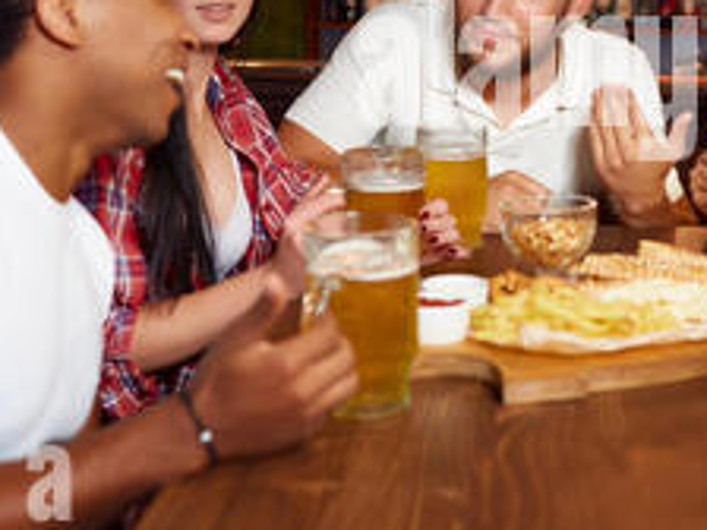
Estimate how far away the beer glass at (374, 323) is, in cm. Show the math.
Edge pixels: (363, 213), (359, 418)
True size ≈ 20.2 cm
Apparent size = √((363 − 359)² + (418 − 213)²) = 205 px
Focal length ≈ 1180 px
Distance = focal length × true size ÷ apparent size = 1180 × 20.2 ÷ 205 = 116.3 cm
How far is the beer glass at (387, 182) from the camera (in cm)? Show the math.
Edge pixels: (340, 182), (424, 182)
True size ≈ 12.0 cm
Apparent size = 424 − 340 = 84 px
Distance = focal length × true size ÷ apparent size = 1180 × 12.0 ÷ 84 = 168.6 cm
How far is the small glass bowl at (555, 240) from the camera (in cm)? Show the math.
Edge pixels: (502, 235), (596, 235)
True size ≈ 12.9 cm
Apparent size = 596 − 502 = 94 px
Distance = focal length × true size ÷ apparent size = 1180 × 12.9 ÷ 94 = 161.9 cm
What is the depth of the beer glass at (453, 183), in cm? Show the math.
Edge pixels: (458, 127), (467, 253)
True size ≈ 19.9 cm
Apparent size = √((467 − 458)² + (253 − 127)²) = 126 px
Distance = focal length × true size ÷ apparent size = 1180 × 19.9 ÷ 126 = 186.4 cm
